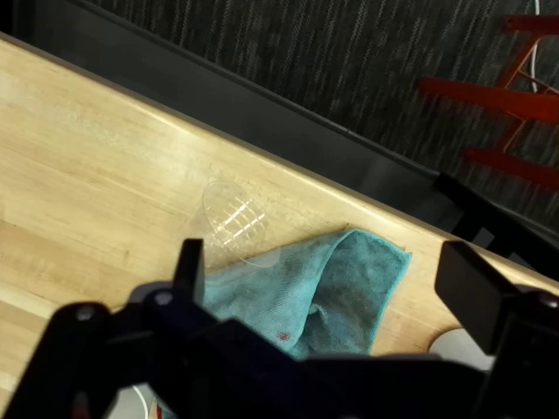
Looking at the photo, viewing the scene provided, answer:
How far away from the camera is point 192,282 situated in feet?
0.404

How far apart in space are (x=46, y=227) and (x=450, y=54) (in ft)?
3.984

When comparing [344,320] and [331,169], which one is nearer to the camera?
[344,320]

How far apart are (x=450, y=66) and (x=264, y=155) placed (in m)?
1.064

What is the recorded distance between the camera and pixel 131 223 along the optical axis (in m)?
0.451

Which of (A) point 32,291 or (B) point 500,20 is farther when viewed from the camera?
(B) point 500,20

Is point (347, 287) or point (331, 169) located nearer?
point (347, 287)

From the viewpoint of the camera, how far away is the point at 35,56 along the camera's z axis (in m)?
0.396

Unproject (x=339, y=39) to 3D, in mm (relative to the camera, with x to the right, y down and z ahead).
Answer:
(173, -498, 1269)

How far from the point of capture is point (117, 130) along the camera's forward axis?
1.372ft

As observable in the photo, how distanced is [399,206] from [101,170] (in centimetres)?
113.8

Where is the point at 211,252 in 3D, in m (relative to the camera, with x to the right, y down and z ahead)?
(-0.074, 0.047, 0.458)

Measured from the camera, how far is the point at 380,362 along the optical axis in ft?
0.316

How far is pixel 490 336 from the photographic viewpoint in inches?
5.29

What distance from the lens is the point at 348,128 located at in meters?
1.356

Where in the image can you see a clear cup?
(237, 221)

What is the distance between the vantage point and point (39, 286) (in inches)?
18.75

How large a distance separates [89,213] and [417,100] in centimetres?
112.9
